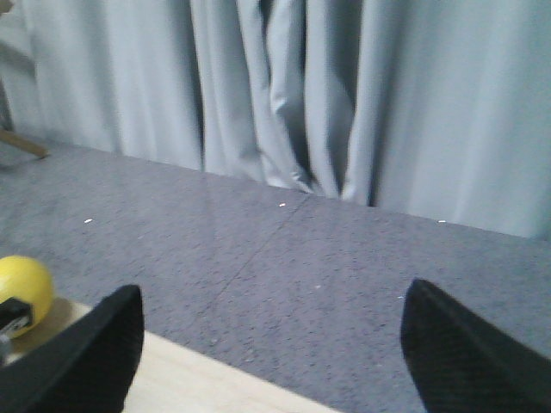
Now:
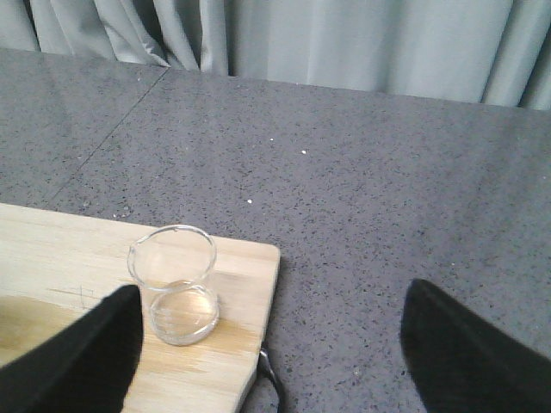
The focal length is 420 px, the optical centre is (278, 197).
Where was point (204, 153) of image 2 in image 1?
[335, 295]
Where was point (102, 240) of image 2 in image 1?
[222, 392]
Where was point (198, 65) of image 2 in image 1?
[339, 195]
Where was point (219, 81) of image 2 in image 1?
[358, 211]
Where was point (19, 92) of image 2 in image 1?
[180, 210]
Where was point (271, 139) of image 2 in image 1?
hidden
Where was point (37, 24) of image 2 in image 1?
[206, 149]
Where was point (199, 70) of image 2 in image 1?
[339, 198]
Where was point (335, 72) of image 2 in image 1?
[488, 214]
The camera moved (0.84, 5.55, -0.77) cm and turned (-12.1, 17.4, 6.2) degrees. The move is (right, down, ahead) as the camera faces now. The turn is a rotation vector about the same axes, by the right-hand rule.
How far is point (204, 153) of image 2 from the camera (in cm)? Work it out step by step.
Match in image 1: (335, 295)
Lens distortion: small
With the camera's turn undone = (335, 295) rotated by (12.1, -17.4, -6.2) degrees = (212, 205)
Disparity in y = 205 - 153 = 52 px
Pixels from centre = 205 - 197 = 8 px
Depth = (focal length * move down - pixels from centre * move ahead) / disparity = (420 * 5.55 - 8 * (-0.77)) / 52 = (2331 - (-6.16)) / 52 = 2337.16 / 52 = 44.9 cm
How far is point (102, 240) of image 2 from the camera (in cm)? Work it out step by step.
Match in image 1: (222, 392)
Lens distortion: small
With the camera's turn undone = (222, 392) rotated by (12.1, -17.4, -6.2) degrees = (110, 315)
Disparity in y = 315 - 240 = 75 px
Pixels from centre = 315 - 197 = 118 px
Depth = (focal length * move down - pixels from centre * move ahead) / disparity = (420 * 5.55 - 118 * (-0.77)) / 75 = (2331 - (-90.86)) / 75 = 2421.86 / 75 = 32.3 cm
